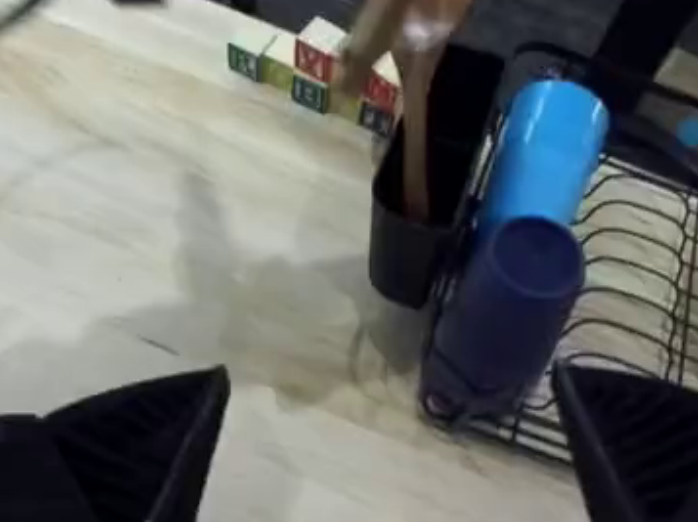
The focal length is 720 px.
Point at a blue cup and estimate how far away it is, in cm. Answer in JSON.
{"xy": [552, 139], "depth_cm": 49.9}
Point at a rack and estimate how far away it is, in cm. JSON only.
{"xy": [655, 327], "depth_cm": 55.2}
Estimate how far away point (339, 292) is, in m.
0.52
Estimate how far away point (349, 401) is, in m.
0.48
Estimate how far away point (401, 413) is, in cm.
48.5
